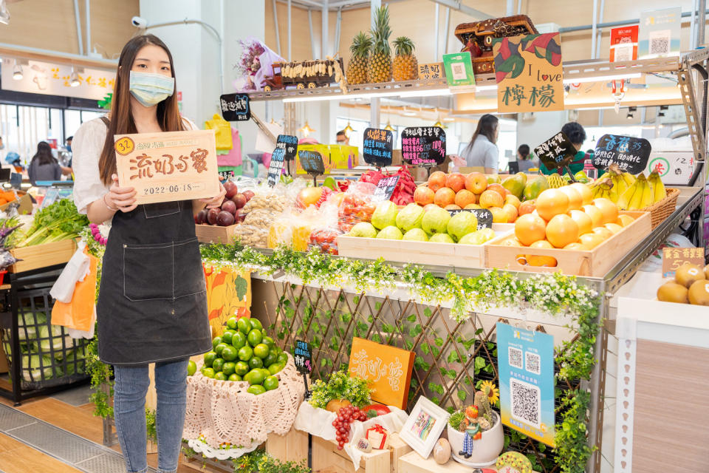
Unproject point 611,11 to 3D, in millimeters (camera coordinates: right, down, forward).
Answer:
(4014, -3508, 8828)

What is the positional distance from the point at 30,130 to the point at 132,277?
1065 cm

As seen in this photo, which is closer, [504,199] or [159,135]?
[159,135]

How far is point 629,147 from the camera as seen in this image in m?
3.14

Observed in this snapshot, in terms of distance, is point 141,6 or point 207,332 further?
point 141,6

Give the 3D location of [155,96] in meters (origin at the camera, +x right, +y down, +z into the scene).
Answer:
(-0.72, -0.50, 2.04)

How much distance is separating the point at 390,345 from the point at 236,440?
2.56 ft

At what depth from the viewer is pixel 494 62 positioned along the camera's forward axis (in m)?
2.76

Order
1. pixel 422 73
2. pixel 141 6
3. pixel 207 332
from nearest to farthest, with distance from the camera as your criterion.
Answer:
pixel 207 332, pixel 422 73, pixel 141 6

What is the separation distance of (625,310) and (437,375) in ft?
3.03

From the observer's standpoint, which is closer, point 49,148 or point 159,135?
point 159,135

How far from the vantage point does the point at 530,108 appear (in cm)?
261

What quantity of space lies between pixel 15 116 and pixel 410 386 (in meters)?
10.9

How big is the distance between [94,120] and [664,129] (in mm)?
10318

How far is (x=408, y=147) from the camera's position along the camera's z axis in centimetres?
355

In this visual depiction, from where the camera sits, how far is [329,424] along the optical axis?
7.82 ft

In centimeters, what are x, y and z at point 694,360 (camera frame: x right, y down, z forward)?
(92, 34, 153)

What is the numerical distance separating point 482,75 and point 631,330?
1.75 metres

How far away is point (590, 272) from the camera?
184 centimetres

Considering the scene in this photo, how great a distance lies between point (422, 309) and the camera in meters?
2.41

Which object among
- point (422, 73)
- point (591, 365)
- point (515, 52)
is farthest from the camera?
point (422, 73)

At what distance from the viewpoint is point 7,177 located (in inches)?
253

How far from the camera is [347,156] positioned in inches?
241
